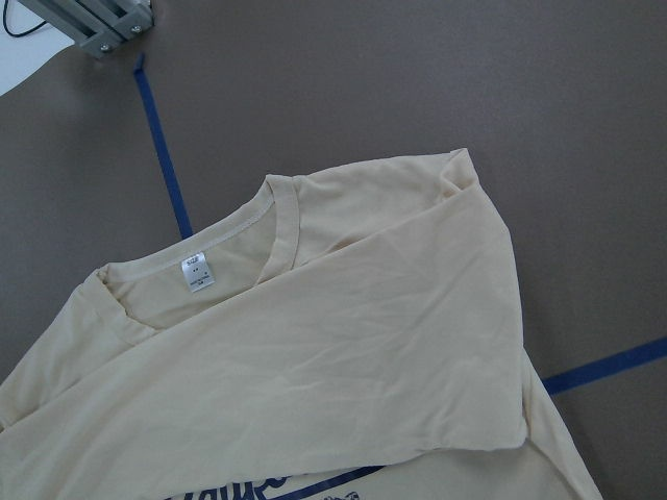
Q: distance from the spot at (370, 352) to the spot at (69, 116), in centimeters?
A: 34.0
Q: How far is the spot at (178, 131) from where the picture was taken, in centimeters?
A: 39.2
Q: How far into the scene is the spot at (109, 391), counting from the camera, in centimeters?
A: 36.3
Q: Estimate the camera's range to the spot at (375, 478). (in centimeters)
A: 30.3
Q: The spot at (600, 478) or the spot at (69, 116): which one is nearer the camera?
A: spot at (600, 478)
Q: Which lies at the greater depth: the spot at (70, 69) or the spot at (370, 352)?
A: spot at (70, 69)
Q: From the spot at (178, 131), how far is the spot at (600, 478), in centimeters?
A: 37.6
